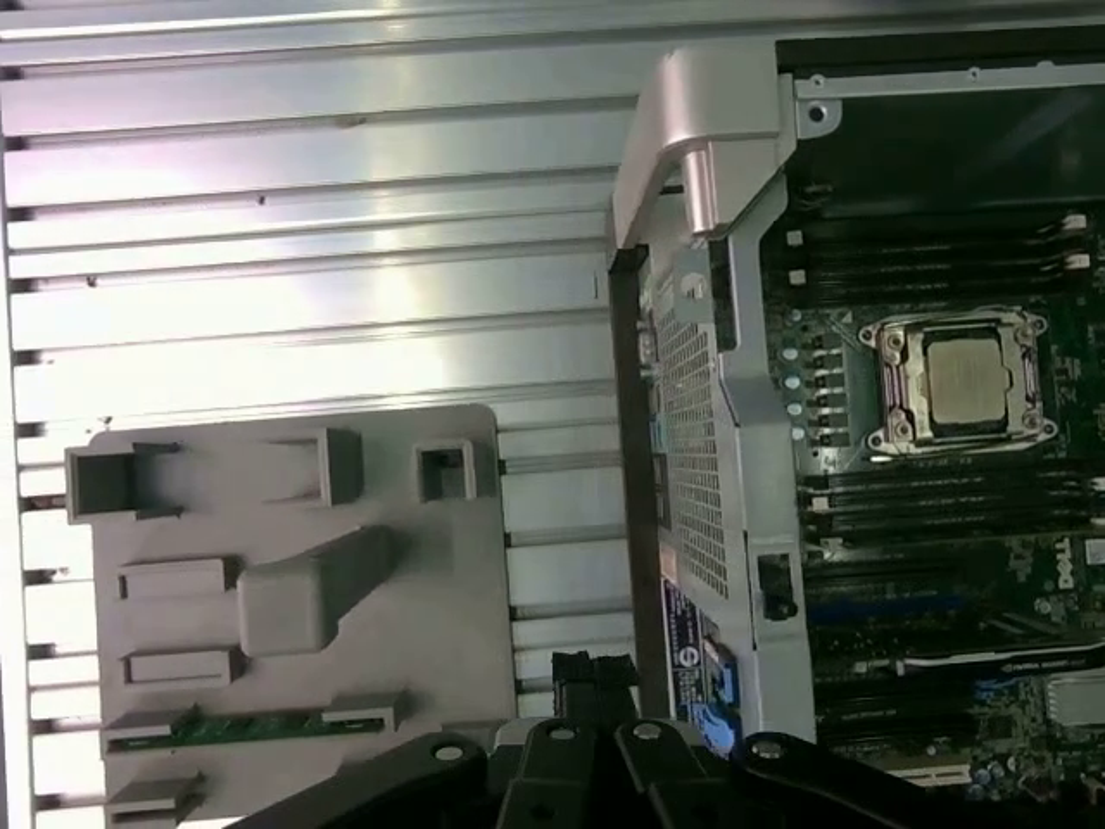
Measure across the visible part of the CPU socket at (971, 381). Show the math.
Real size ≈ 8.4 cm
Edges: (881, 387), (1037, 377)
Size in pixels = √((1037 − 881)² + (387 − 377)²) = 156 px
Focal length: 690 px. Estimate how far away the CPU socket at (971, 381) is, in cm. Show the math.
Depth = focal length × real size ÷ size in pixels = 690 × 8.4 ÷ 156 = 37.2 cm
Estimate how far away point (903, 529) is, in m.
0.355
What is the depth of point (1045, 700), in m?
0.352
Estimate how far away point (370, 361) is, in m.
0.372
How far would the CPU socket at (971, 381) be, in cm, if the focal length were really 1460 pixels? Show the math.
Depth = focal length × real size ÷ size in pixels = 1460 × 8.4 ÷ 156 = 78.6 cm
